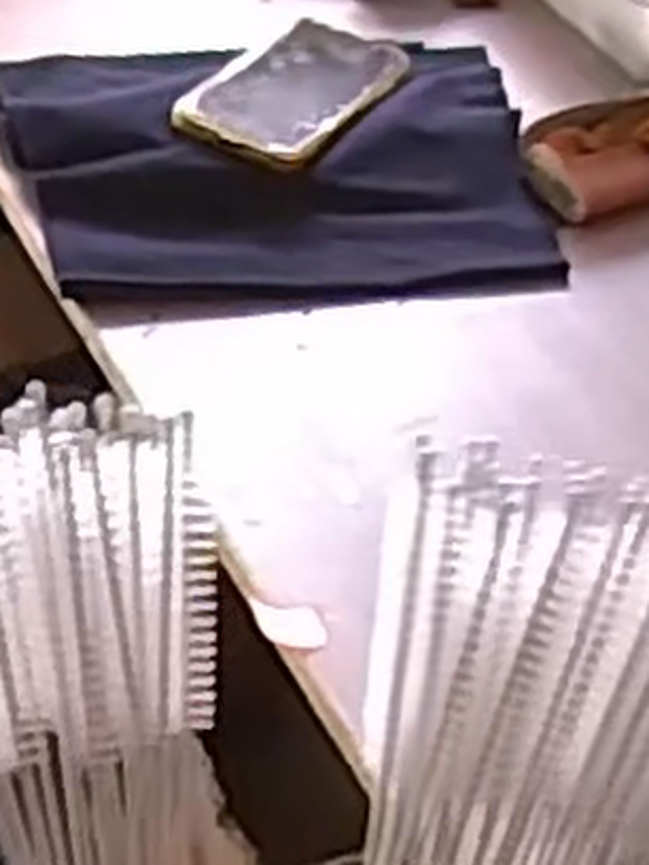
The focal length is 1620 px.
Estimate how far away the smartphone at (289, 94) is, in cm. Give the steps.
Edges: (170, 123), (410, 59)
Physical span parallel to the image plane ~ 13.9 cm
Apparent span = sqrt((410 - 170)**2 + (123 - 59)**2) = 248 px
Distance = focal length * physical span / apparent span = 1620 * 13.9 / 248 = 90.8 cm
